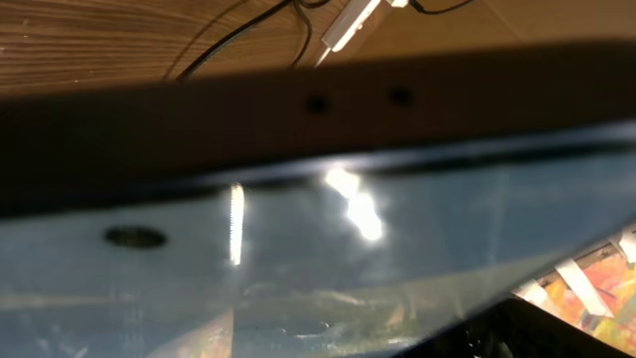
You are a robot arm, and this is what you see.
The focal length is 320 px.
### What's the camera depth reading for point x=238, y=16?
24.6 cm

### What's the camera-distance offset of point x=354, y=30 beyond point x=55, y=26?
34.7 cm

### Between point x=508, y=34 and point x=596, y=305, what's closest to the camera?
point x=508, y=34

### Length of the straight line joining point x=354, y=30 and point x=259, y=34?
23.1 cm

### i need the depth for point x=259, y=34
29.9 cm

### Say the depth of point x=207, y=66.
26.7 cm

